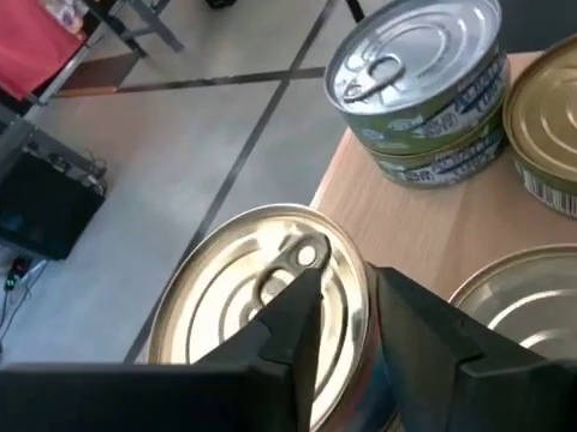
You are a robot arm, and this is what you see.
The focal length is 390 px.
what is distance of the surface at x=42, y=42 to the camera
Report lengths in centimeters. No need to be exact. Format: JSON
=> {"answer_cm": 397}
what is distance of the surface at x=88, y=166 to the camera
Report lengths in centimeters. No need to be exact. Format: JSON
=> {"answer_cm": 273}
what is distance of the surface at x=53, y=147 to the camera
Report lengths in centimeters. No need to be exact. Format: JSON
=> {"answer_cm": 261}
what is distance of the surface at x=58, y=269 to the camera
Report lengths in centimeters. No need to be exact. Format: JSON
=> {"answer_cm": 250}
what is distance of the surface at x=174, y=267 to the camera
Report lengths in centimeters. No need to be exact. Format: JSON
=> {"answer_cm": 188}
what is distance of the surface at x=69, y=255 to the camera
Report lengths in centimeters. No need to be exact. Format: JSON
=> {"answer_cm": 252}
